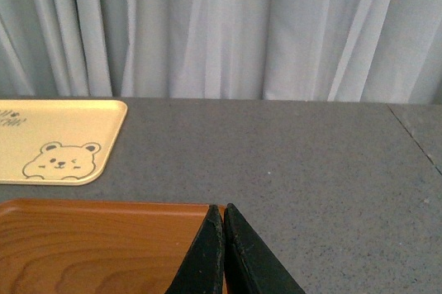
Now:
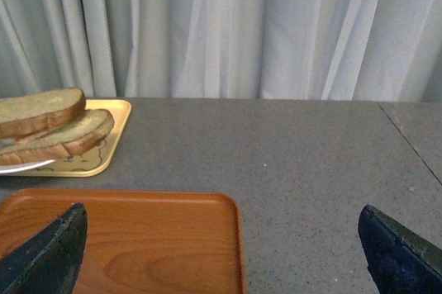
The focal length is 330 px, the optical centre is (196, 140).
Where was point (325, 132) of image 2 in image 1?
[333, 137]
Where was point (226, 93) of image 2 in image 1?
[228, 94]
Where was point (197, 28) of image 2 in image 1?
[197, 26]
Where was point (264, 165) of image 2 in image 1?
[268, 173]
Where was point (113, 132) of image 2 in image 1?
[108, 135]
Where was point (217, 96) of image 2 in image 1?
[218, 96]
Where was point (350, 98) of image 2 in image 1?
[358, 100]
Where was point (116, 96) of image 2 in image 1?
[112, 96]
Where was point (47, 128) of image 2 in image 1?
moved
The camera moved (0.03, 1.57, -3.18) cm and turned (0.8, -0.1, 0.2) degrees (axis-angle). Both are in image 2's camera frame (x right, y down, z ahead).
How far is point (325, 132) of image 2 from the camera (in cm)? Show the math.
Same point in image 1: (333, 137)
Lens distortion: small
Corrected for the turn = (333, 137) rotated by (-0.8, 0.1, -0.2) degrees = (334, 141)
Disparity in x = 334 - 325 = 9 px, too small to triangulate
Estimated depth ≈ 58.4 cm
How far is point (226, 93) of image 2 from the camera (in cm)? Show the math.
Same point in image 1: (228, 94)
Lens distortion: small
Corrected for the turn = (228, 94) rotated by (-0.8, 0.1, -0.2) degrees = (228, 99)
Disparity in y = 99 - 93 = 6 px, too small to triangulate
Estimated depth ≈ 68.9 cm
